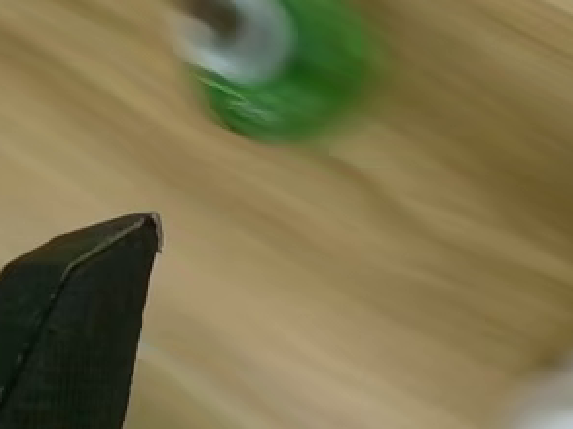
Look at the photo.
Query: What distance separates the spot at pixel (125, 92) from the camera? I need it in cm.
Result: 25.2cm.
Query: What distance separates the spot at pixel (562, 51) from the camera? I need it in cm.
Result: 21.8cm.
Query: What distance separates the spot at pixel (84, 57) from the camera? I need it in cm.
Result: 25.9cm.
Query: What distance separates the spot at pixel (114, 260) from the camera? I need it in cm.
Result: 8.8cm.
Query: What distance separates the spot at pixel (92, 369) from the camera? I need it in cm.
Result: 8.0cm.
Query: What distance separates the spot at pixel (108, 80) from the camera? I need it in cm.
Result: 25.5cm.
